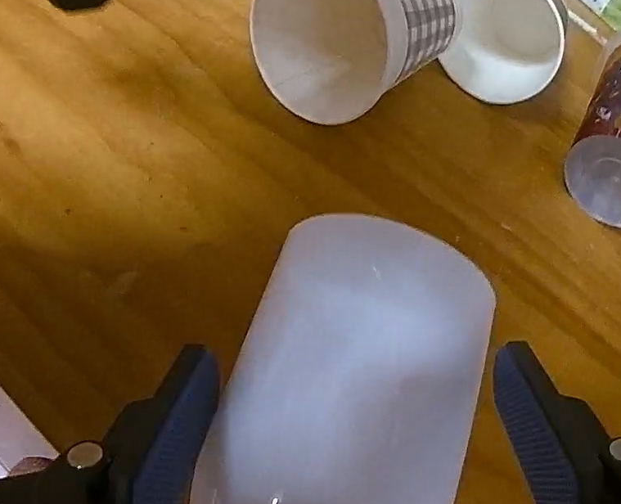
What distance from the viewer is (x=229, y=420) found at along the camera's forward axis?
10.1cm

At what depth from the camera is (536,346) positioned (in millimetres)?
188

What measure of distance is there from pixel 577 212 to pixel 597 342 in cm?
7.1

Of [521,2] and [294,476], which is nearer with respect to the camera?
[294,476]

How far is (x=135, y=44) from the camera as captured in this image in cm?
20.7

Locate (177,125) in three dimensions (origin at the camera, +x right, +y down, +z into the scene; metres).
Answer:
(-0.053, -0.049, 0.192)

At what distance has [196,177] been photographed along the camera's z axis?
183mm

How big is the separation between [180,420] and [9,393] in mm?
80

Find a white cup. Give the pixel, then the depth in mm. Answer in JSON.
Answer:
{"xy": [350, 418], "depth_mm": 98}

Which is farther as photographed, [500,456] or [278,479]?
[500,456]

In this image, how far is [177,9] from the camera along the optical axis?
225mm

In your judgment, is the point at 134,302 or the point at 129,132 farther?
the point at 129,132

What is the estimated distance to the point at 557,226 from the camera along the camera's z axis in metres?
0.223

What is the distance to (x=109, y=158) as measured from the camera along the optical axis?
177 mm

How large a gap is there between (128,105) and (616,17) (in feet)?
1.493

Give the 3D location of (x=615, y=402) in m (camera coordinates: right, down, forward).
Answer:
(0.130, 0.068, 0.184)

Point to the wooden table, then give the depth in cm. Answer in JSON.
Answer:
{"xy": [64, 150], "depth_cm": 17.3}

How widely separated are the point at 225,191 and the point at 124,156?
4.1cm

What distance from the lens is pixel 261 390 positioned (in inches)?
3.96
